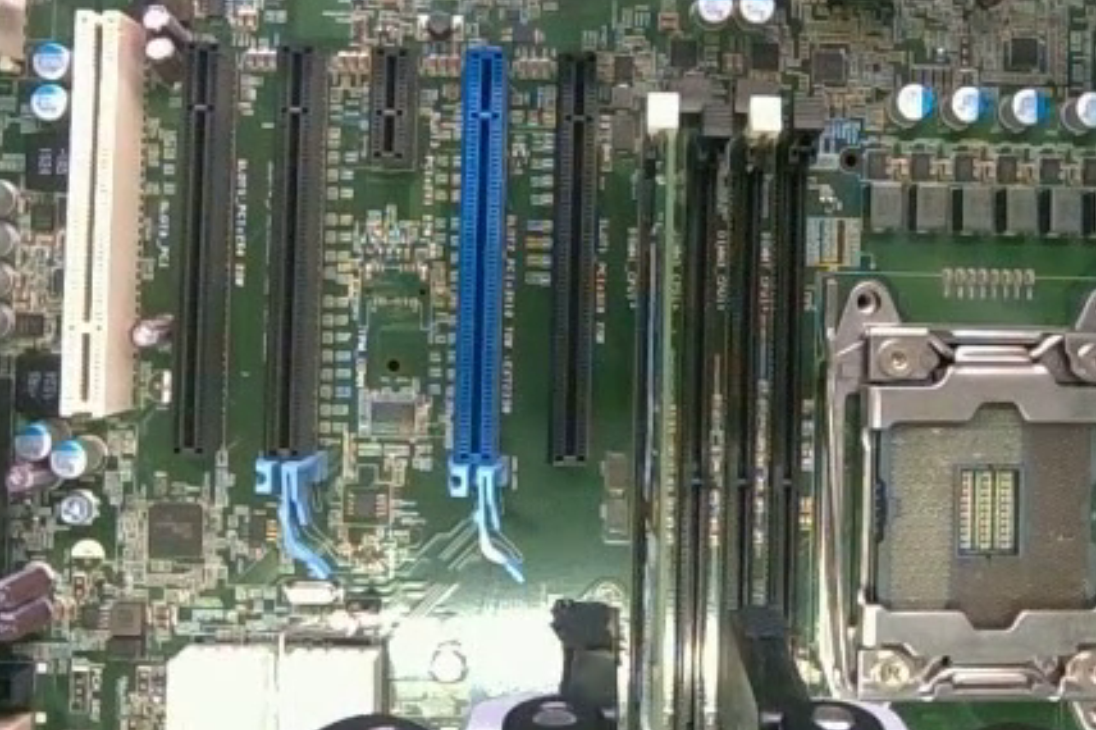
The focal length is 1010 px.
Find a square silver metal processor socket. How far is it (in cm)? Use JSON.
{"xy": [912, 377], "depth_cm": 22.8}
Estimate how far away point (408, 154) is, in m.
0.224
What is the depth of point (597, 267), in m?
0.228
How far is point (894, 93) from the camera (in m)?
0.227
